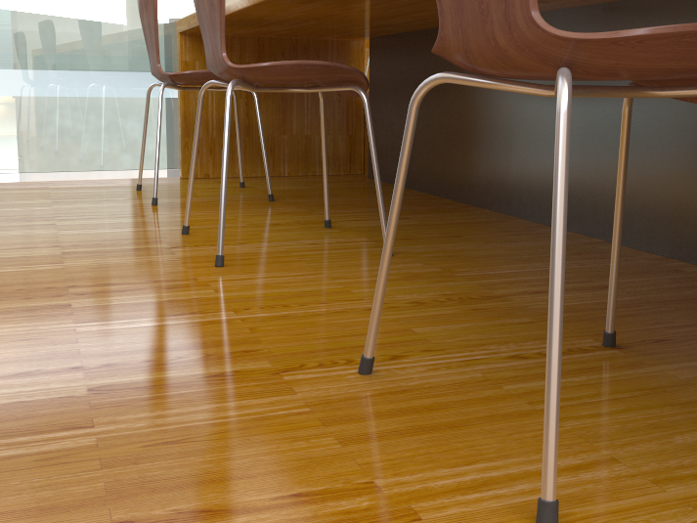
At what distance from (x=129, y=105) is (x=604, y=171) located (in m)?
1.97

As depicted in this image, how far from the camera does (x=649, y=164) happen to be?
6.17 feet

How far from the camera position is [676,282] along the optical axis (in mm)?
1606

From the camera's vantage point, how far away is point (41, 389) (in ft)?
3.33

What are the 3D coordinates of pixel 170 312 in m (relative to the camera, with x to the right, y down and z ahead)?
(-0.28, 0.08, 1.36)

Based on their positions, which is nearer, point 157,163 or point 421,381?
point 421,381

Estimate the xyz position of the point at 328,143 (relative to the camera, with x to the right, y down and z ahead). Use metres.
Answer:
(-0.08, -0.49, 3.57)

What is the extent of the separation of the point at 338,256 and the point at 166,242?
419 mm

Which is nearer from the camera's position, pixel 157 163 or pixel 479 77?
pixel 479 77

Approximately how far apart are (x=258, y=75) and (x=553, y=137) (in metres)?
0.87

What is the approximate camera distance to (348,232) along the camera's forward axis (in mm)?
2149

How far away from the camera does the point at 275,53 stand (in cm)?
342

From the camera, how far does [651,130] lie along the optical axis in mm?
1865

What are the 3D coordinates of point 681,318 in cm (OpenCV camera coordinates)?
(52, 9, 135)

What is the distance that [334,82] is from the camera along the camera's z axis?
6.10 feet

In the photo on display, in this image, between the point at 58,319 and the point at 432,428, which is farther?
the point at 58,319

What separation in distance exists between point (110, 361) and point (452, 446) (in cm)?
49

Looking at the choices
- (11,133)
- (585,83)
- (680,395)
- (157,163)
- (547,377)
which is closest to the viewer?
(547,377)

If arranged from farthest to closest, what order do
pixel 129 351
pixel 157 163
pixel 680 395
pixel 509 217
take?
pixel 157 163 > pixel 509 217 > pixel 129 351 > pixel 680 395

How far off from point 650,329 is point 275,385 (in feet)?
1.94

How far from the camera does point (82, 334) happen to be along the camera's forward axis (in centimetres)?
124

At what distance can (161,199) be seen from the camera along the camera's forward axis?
2743 millimetres

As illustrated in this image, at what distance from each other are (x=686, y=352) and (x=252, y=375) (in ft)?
1.92
